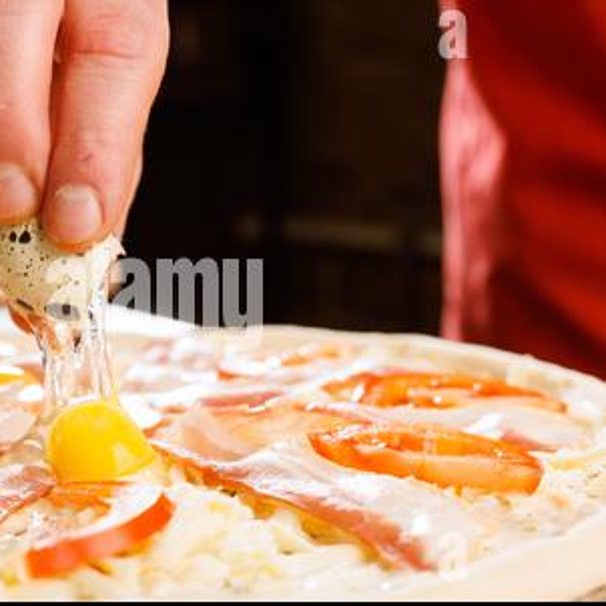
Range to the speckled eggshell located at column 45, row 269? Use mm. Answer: about 417 millimetres
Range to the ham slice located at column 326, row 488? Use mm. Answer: about 408 millimetres
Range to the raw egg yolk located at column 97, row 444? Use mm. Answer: about 414 millimetres
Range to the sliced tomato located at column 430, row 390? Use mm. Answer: about 495 millimetres
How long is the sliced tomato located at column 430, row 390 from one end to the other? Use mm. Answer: about 57 millimetres
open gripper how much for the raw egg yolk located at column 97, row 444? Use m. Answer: about 0.021 metres
